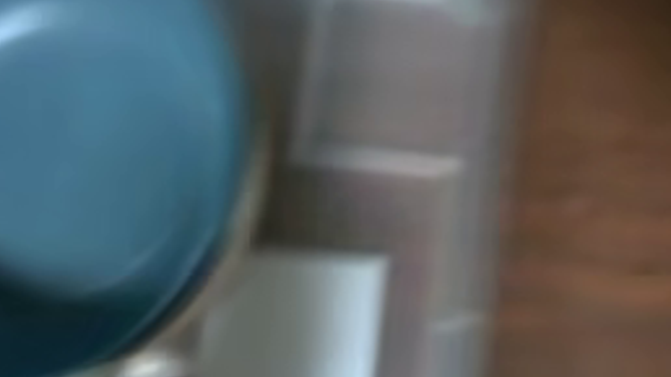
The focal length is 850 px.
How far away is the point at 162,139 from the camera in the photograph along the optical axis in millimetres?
337

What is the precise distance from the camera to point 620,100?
0.34 m

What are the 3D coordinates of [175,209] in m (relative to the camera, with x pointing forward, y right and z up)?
(0.336, -0.058, -0.008)

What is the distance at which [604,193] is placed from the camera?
33.4 centimetres

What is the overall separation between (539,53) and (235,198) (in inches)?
6.00

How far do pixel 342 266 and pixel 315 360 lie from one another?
0.04 metres

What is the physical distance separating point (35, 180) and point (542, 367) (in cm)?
20.9

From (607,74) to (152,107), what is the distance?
181mm

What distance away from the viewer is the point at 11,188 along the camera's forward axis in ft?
1.15

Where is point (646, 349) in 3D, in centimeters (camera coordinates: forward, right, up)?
(31.9, 12.4, -6.4)

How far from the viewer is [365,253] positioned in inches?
13.66

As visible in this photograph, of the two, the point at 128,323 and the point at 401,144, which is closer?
the point at 128,323

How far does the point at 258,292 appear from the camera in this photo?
35.0 centimetres

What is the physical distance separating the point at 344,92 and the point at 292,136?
28mm

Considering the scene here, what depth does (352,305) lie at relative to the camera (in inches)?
13.47

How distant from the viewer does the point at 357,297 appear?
0.34 m

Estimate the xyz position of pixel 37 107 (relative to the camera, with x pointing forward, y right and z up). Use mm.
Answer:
(348, -110, 30)

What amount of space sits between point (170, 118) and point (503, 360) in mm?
158

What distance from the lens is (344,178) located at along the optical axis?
35.4 centimetres
